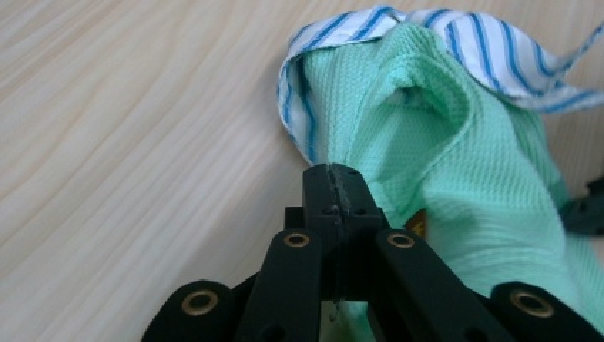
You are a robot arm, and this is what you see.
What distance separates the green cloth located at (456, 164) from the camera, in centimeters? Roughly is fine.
Around 10 cm.

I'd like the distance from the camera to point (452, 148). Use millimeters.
It's about 106 mm away.

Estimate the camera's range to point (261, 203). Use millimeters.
Roughly 139 mm from the viewpoint.

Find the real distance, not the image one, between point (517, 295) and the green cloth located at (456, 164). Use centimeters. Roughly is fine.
The distance is about 5 cm.

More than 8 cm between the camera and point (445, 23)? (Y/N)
Y.

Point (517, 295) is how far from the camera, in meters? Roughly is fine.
Around 0.06 m.

